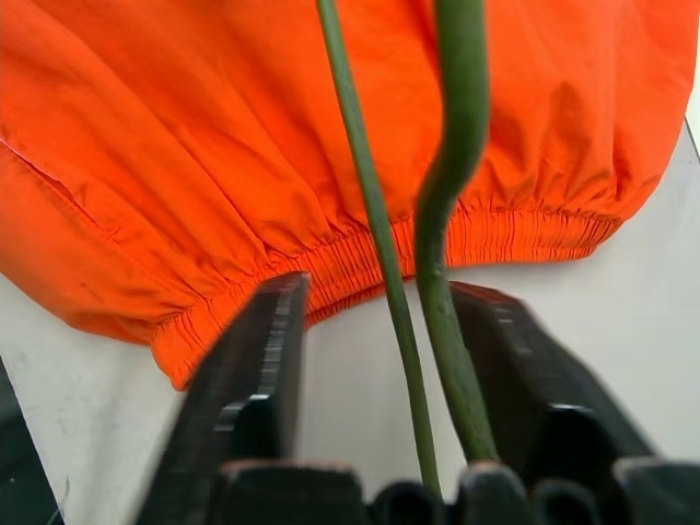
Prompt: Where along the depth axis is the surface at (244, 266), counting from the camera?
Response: 14.5 cm

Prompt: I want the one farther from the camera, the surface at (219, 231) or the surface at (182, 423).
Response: the surface at (219, 231)

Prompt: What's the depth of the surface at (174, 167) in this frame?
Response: 14.1 cm

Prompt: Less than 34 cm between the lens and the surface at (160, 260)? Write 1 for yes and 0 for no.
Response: 1

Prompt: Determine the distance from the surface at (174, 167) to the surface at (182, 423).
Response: 10.2 cm

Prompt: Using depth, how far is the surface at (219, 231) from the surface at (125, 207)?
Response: 3.2 cm

